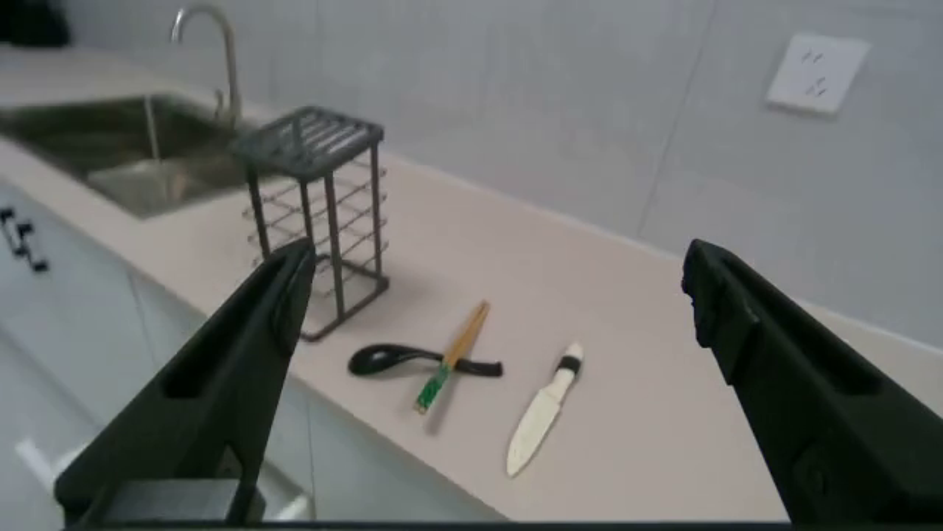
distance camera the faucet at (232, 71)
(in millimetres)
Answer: 1068
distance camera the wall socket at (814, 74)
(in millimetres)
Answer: 660
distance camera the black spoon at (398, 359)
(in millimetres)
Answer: 503
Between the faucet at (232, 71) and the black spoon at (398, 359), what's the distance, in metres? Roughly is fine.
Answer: 0.90
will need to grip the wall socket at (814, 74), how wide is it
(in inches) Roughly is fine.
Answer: 4
